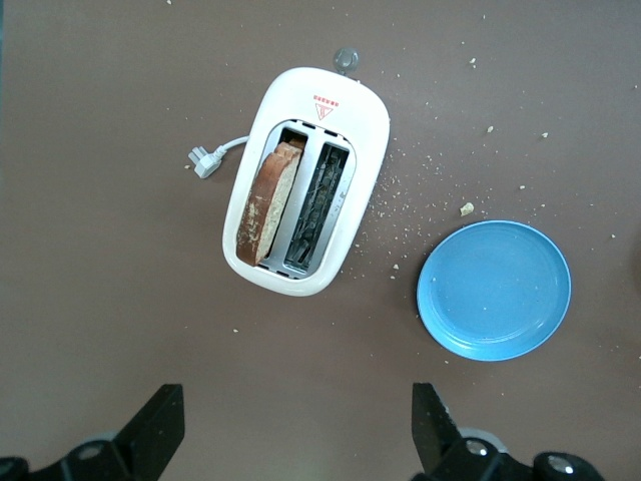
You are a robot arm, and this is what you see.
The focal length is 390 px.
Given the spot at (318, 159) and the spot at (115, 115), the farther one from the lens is the spot at (115, 115).
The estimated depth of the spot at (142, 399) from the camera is 64.2 cm.
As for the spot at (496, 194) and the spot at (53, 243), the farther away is the spot at (53, 243).
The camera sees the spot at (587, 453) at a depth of 57.7 cm.
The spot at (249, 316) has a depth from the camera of 58.7 cm.
